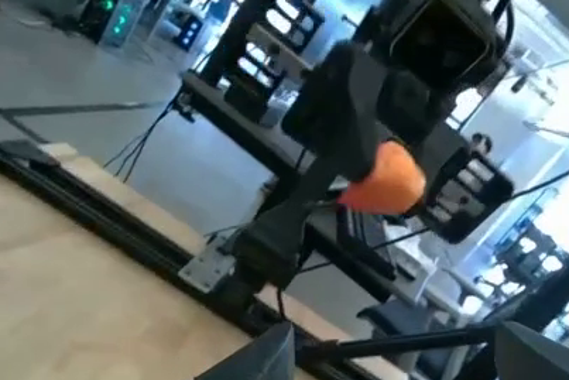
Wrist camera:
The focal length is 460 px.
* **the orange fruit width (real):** 30 mm
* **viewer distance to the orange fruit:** 192 mm
